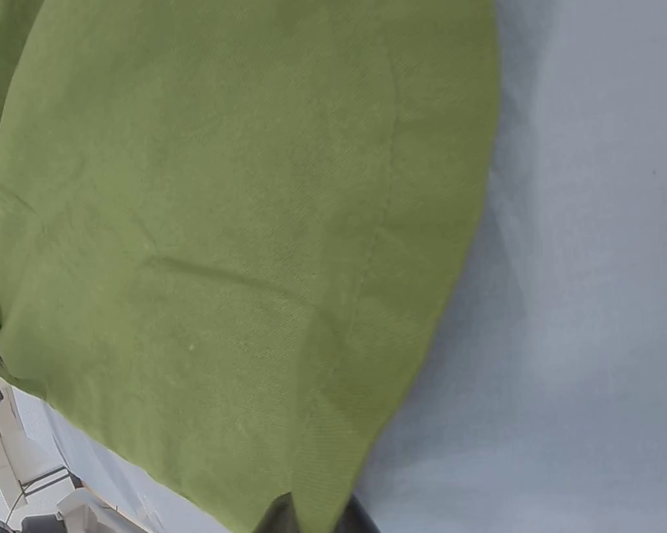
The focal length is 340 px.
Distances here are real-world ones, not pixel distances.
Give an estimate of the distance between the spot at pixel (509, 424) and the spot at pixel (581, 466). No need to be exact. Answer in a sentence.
Going straight from the spot at pixel (509, 424) to the spot at pixel (581, 466) covers 0.02 metres.
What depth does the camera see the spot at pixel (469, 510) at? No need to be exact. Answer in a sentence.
The depth at the spot at pixel (469, 510) is 0.08 metres.
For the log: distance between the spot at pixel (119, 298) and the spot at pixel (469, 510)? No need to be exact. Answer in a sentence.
In the real scene, the spot at pixel (119, 298) and the spot at pixel (469, 510) are separated by 0.16 metres, point to point.
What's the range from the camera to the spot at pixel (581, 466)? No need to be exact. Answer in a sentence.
The distance from the camera to the spot at pixel (581, 466) is 0.06 metres.
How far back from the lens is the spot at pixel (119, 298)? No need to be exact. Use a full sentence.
The distance from the camera to the spot at pixel (119, 298) comes out to 0.13 metres.
